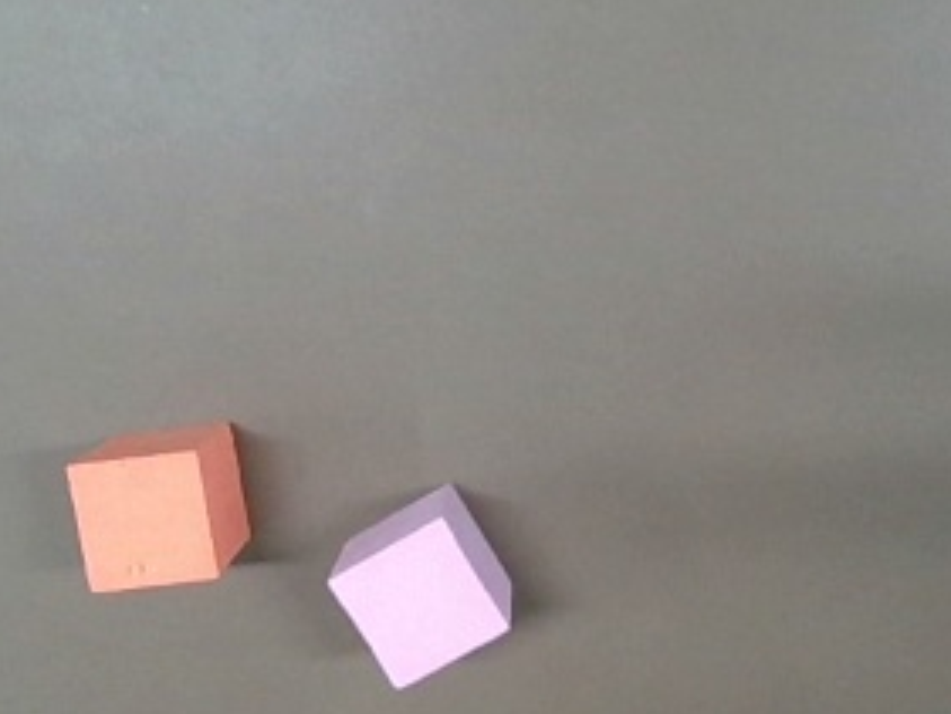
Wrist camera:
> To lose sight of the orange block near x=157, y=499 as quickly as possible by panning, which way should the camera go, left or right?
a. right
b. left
a. right
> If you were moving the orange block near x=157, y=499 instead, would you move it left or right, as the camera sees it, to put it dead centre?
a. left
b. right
b. right
